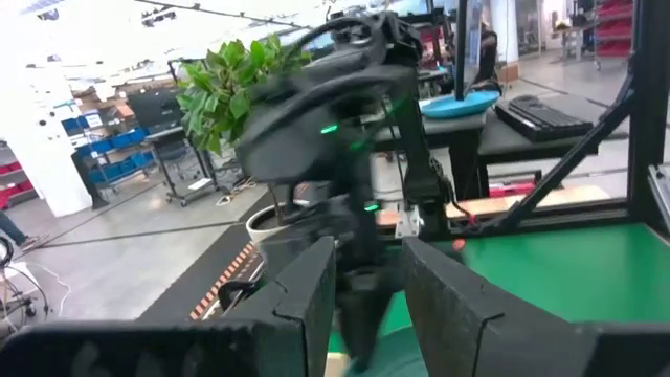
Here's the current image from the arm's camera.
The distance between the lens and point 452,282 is 7.3cm.
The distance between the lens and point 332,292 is 9.5cm.
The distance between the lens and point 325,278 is 7.8cm.
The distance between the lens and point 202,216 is 419.9cm.
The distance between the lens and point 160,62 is 528.3cm.
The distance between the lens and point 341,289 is 26.9cm.
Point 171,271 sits 302.0cm from the camera.
